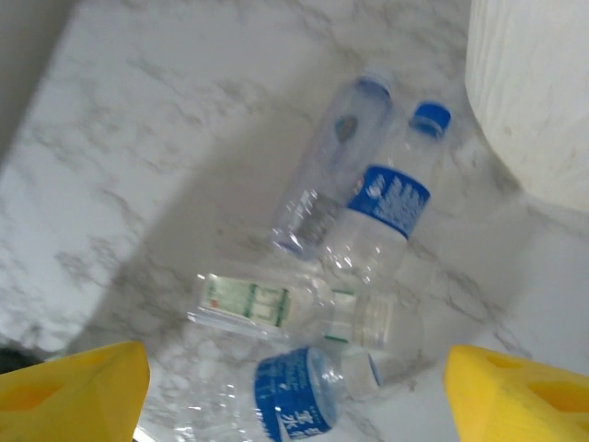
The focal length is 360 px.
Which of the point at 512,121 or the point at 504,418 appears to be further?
the point at 512,121

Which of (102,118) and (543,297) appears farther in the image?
(102,118)

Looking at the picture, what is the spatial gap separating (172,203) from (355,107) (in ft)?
0.729

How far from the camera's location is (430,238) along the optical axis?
12.23 inches

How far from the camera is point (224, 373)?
0.342 meters

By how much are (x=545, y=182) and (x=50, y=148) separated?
55.9 centimetres

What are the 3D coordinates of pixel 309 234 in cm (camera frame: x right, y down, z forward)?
(1.3, 0.8, 29.6)

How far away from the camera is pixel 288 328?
277mm

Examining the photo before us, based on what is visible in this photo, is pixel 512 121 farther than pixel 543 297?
No

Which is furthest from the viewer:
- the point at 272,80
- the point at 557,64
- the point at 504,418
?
the point at 272,80

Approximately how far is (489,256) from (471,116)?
0.410ft

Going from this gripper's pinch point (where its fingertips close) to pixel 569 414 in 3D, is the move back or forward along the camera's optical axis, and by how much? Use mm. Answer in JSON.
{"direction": "back", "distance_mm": 33}

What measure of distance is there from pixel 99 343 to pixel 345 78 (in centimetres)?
38.4

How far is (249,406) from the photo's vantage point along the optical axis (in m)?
0.328

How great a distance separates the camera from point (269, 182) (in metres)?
0.369

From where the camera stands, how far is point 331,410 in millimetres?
271

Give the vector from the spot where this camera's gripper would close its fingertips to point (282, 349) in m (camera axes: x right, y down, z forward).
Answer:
(-0.012, 0.079, 0.237)

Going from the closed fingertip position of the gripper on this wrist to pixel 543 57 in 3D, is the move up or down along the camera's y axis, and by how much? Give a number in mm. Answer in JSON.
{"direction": "up", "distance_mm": 111}

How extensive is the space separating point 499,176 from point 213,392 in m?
0.322

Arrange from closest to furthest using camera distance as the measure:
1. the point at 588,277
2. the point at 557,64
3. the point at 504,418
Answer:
the point at 504,418 → the point at 557,64 → the point at 588,277

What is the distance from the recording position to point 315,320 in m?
0.285

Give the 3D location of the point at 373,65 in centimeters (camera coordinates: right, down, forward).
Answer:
(7.9, -15.8, 36.0)

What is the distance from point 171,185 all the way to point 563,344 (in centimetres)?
38.9

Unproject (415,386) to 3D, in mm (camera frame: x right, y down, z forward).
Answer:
(98, 131, 291)

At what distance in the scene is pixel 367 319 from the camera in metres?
0.271

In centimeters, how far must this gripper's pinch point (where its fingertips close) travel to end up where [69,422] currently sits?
5.0

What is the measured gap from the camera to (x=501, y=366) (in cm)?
7.8
